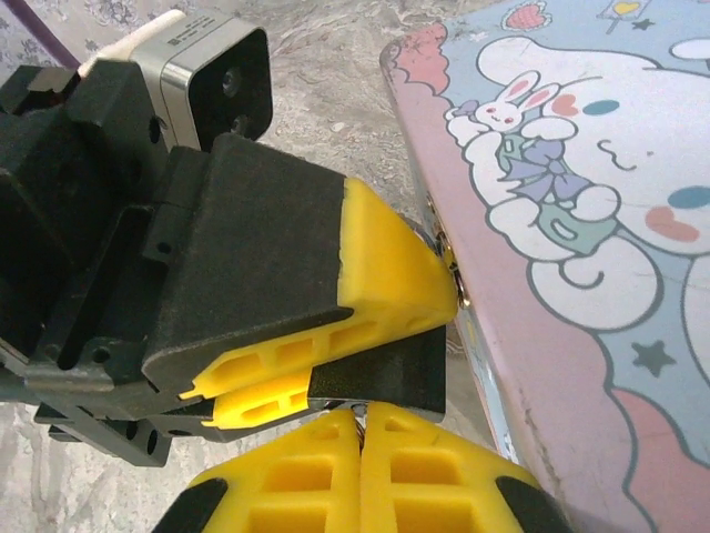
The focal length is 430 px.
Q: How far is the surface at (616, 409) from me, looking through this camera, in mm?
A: 65 mm
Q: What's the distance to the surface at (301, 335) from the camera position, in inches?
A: 3.3 in
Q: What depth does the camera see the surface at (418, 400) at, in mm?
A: 97 mm
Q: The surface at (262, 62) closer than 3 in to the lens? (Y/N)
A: N
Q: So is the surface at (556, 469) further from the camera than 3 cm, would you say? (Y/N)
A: Y
